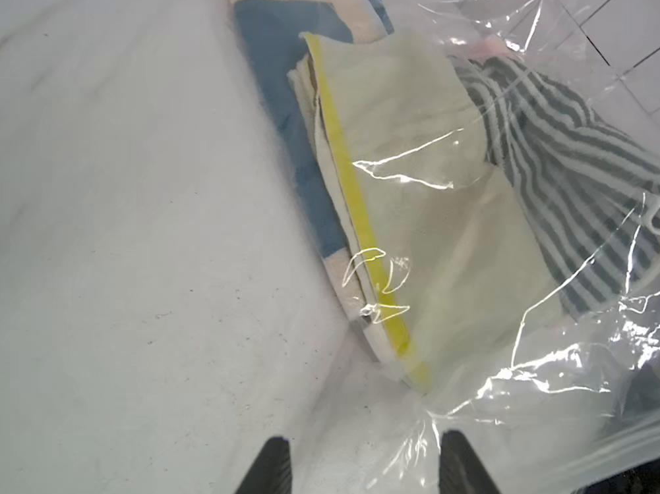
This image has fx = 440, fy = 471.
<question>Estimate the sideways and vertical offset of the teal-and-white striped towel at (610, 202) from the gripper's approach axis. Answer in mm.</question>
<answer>right 212mm and down 74mm</answer>
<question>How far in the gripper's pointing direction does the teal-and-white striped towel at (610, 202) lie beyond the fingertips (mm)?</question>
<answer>252mm</answer>
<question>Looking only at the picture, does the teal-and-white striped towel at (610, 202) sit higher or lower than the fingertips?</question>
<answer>higher</answer>
